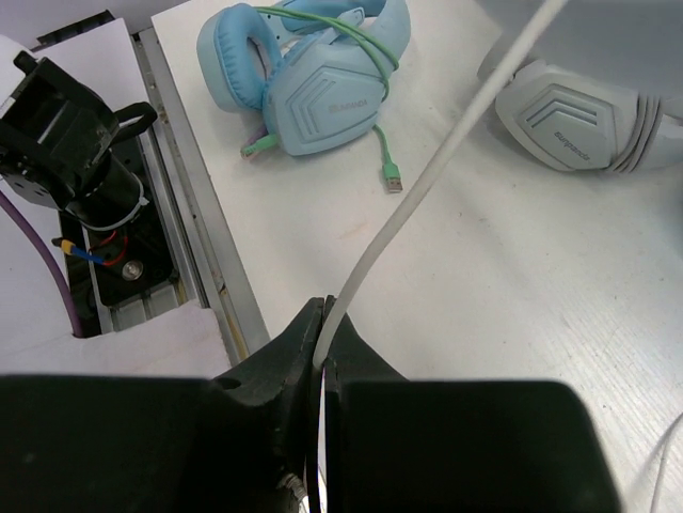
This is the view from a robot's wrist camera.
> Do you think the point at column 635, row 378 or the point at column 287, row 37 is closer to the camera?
point at column 635, row 378
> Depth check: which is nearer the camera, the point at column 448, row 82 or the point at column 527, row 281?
point at column 527, row 281
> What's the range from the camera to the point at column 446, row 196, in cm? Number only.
36.9
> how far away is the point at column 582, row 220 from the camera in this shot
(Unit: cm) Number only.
34.2
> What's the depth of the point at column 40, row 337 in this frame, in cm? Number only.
36.5
